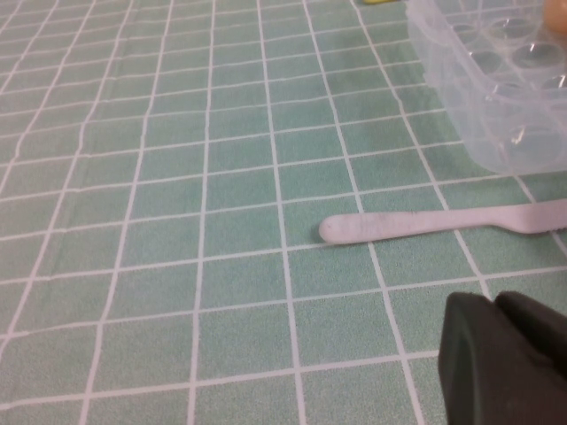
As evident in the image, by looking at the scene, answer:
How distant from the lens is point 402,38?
1.616ft

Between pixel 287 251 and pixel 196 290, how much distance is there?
0.056 meters

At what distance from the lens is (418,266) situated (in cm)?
29.0

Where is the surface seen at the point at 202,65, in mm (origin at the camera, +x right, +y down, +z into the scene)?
(-78, -142, 504)

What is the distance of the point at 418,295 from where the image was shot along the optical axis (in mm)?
275

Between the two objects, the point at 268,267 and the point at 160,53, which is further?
the point at 160,53

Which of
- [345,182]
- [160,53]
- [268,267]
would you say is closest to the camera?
[268,267]

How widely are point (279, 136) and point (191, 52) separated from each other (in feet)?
0.598

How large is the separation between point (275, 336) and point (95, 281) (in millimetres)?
117

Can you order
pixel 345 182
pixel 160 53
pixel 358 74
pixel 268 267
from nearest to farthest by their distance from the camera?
pixel 268 267 < pixel 345 182 < pixel 358 74 < pixel 160 53

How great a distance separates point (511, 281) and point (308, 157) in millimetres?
161

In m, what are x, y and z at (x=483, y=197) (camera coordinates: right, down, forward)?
(0.118, -0.012, 0.323)

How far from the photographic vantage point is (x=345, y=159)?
0.370 metres

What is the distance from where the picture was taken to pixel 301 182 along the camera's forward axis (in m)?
0.358

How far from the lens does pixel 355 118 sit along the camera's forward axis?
40.7 cm

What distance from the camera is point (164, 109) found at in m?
0.453

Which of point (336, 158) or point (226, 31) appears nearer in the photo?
point (336, 158)

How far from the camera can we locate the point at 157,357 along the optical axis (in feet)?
0.879

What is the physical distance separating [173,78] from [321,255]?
0.877 feet

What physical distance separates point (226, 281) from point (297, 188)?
0.087m

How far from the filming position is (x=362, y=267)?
0.295 metres

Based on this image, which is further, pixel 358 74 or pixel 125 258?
pixel 358 74

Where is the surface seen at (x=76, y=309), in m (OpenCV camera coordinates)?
(-0.115, 0.051, 0.299)
